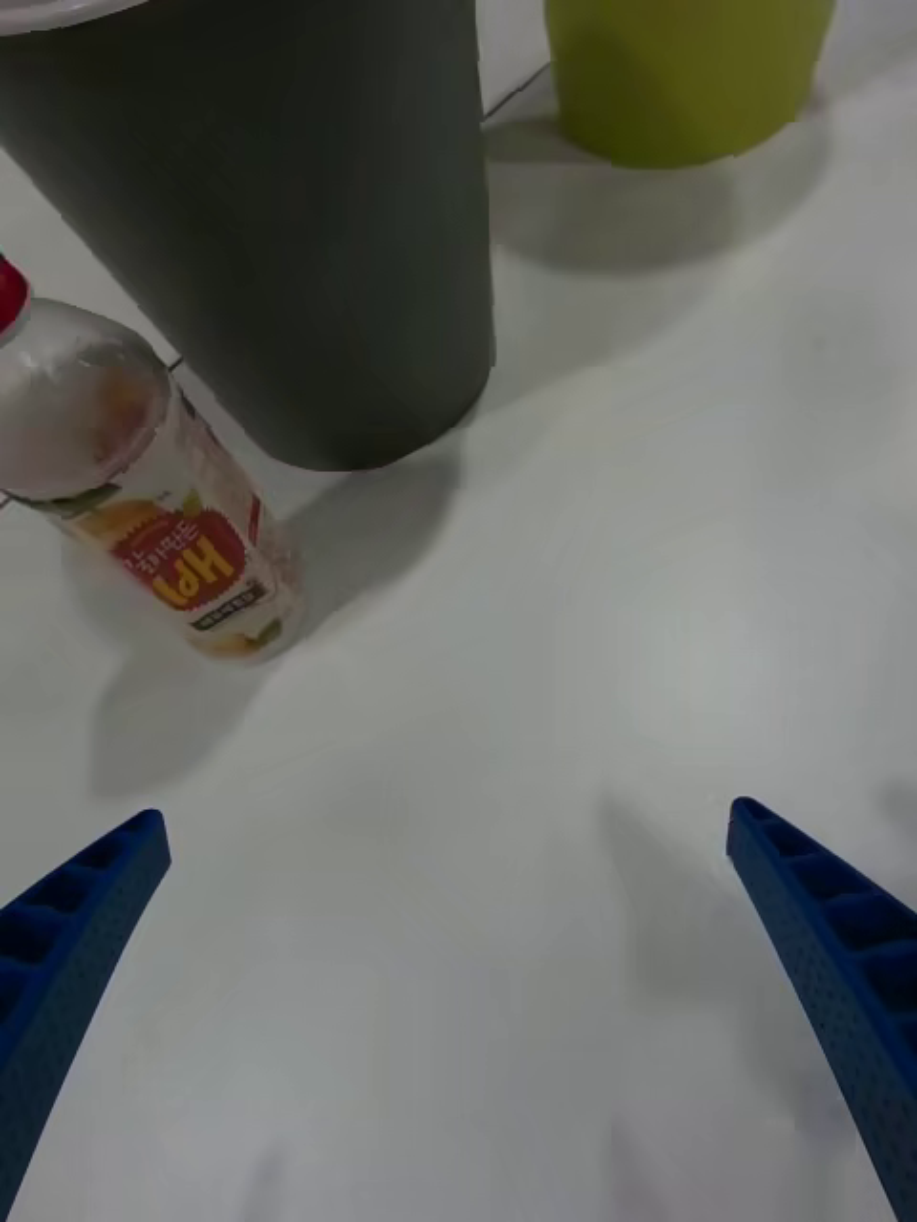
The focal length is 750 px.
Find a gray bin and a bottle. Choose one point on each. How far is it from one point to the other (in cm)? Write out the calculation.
Gray bin: pixel (319, 222), depth ≈ 26.4 cm
Bottle: pixel (90, 426), depth ≈ 22.9 cm
Gap in the image plane ≈ 10.3 cm
Depth gap = 26.4 - 22.9 = 3.5 cm
Straight-line distance = sqrt(gap in the image plane^2 + depth gap^2) = sqrt(10.3^2 + 3.5^2) = 10.9 cm
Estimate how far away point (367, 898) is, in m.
0.30
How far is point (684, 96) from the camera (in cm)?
41.9
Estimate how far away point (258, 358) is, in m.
0.32
